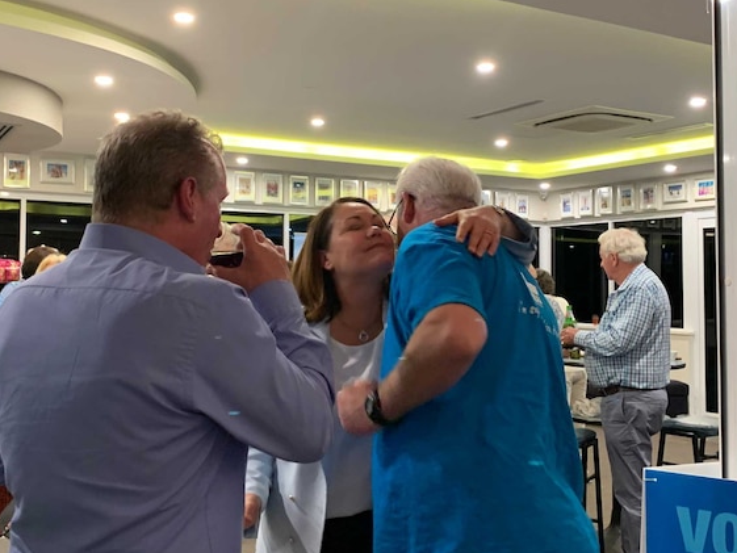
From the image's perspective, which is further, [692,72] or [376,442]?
[692,72]

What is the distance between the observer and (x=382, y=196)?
8698 mm

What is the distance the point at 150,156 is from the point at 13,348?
1.04 ft

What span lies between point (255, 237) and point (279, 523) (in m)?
0.64

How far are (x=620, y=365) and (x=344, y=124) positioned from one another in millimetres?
3867

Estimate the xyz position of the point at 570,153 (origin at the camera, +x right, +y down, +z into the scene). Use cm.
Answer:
(208, -127, 821)

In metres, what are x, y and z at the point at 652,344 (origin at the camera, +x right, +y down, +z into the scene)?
(1.29, 0.31, 3.61)

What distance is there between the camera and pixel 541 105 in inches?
237

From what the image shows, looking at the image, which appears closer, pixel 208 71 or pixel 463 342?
pixel 463 342

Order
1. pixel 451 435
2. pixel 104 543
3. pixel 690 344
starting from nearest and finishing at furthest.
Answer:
pixel 104 543
pixel 451 435
pixel 690 344

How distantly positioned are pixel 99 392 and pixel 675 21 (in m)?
2.94

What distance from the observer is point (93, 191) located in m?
1.14

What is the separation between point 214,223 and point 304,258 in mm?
567

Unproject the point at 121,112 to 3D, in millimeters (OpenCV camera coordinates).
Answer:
(-1747, -1163, 5771)

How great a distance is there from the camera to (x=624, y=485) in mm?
3680

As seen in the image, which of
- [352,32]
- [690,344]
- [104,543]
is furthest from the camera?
[690,344]

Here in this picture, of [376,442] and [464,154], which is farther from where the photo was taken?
[464,154]

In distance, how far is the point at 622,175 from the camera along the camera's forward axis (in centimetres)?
859

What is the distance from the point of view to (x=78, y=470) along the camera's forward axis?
3.39 feet

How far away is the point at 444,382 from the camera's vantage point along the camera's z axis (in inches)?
47.2

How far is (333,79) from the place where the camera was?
17.6ft

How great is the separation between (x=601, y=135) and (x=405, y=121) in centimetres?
186

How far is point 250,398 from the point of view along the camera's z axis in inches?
40.9
